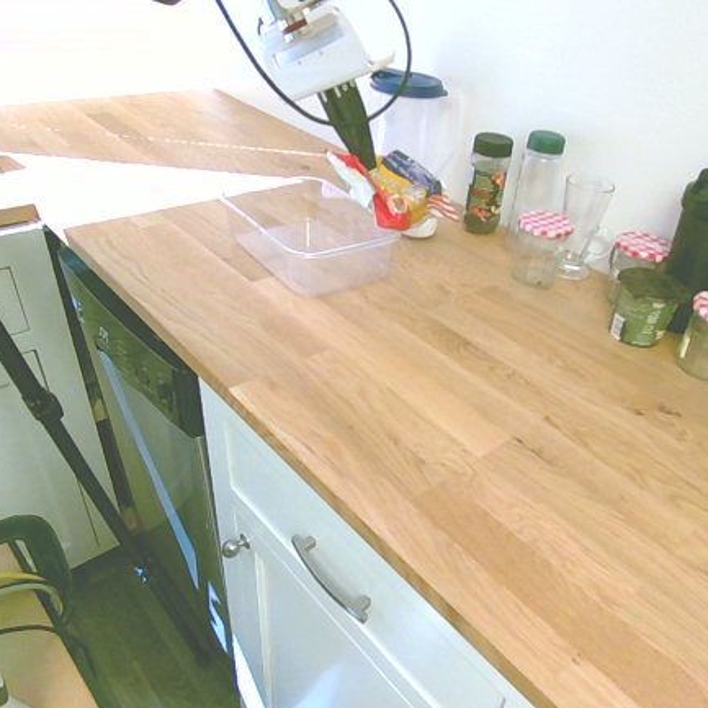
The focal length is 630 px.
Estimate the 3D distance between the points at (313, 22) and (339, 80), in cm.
6.1
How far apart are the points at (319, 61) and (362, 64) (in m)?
0.070
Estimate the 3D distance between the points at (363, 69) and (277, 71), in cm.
15.8
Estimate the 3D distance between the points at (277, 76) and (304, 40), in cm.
8.2
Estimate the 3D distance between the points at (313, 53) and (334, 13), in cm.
7.4
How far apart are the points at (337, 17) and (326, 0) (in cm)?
1.9
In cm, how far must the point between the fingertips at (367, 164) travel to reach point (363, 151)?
2.0
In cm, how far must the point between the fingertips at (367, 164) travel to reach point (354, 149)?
2.5
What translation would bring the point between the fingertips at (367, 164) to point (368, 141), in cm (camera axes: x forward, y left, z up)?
-1.8, -0.3, 2.1
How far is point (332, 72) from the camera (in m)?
0.686
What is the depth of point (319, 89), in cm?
71.9
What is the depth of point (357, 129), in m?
0.736
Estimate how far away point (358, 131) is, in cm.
73.9
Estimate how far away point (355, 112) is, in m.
0.727
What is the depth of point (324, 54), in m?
0.678
